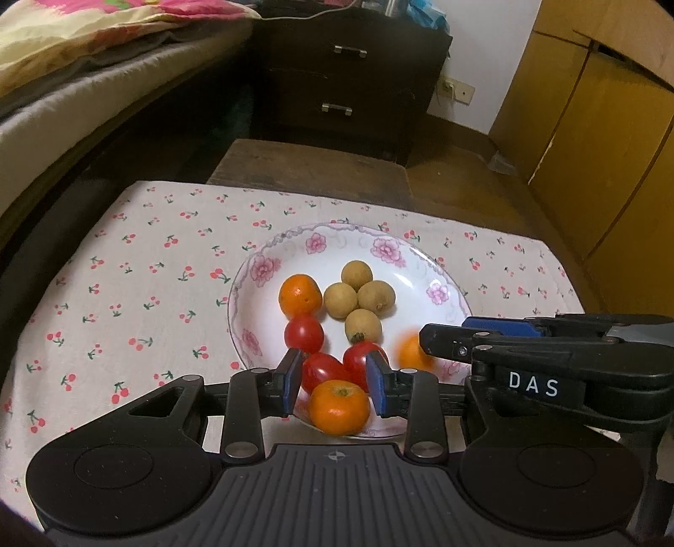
### how wide the orange at pixel 338,405 is? Reply in plain English.
Roughly 31 mm.

### Estimate depth: the cherry-print cloth. Reply in plain English.
210 mm.

### Can you tell me which is farther away, the dark dresser or the orange at pixel 338,405? Reply in plain English.
The dark dresser sits farther back.

### Determine the distance from the white flowered plate at pixel 316,251 to the dark dresser at pixel 347,80. Reply in plain English.
I get 785 mm.

